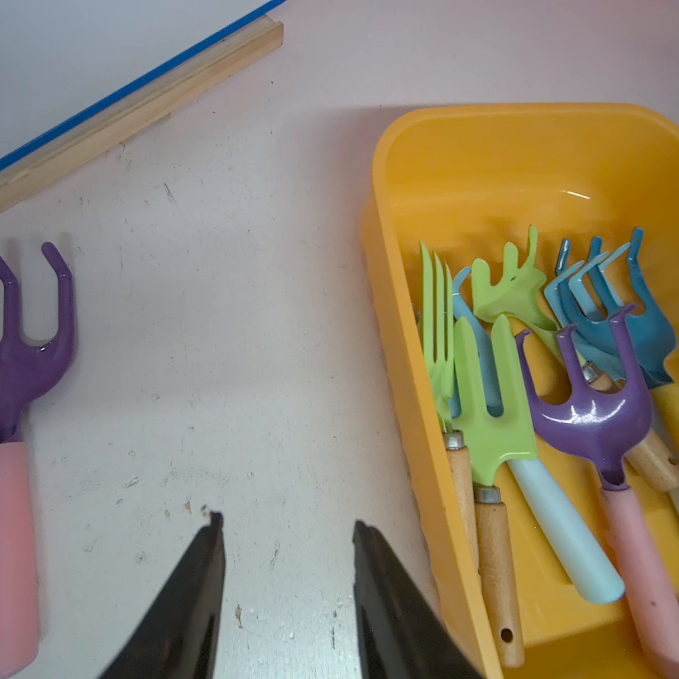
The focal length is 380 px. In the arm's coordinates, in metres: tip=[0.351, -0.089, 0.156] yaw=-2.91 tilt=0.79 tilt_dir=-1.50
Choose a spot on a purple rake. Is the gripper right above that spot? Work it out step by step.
Purple rake: at (5, 365)
Going straight down, the gripper lands at: (249, 499)
Error right in the picture ≈ -0.146 m
Error up in the picture ≈ 0.071 m
Picture right, in the arm's axes = (cos(yaw), sin(yaw)) = (cos(-2.91), sin(-2.91)) = (-0.973, -0.230)
Picture up, in the arm's axes = (-sin(yaw), cos(yaw)) = (0.230, -0.973)
Move = error right · picture right + error up · picture up = -0.146 · (-0.973, -0.230) + 0.071 · (0.230, -0.973) = (0.158, -0.036) m
Target = tip + move = (0.351, -0.089) + (0.158, -0.036) = (0.509, -0.125) m
Distance to move = √(0.158² + (-0.036)²) = 0.162 m
Lined up (within 0.02 m)? 0.162 ≥ 0.02, so no
